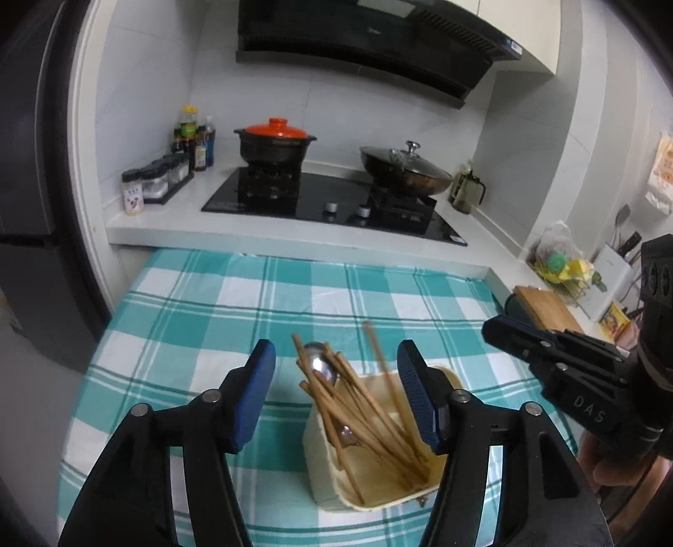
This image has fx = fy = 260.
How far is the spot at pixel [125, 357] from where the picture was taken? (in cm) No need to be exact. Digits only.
29

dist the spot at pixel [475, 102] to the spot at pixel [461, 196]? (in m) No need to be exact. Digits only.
0.46

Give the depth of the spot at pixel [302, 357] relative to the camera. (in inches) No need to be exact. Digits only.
8

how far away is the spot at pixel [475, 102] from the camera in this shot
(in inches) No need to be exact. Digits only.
32

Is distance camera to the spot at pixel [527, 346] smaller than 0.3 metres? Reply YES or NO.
YES

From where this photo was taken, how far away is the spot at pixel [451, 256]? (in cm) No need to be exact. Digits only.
63

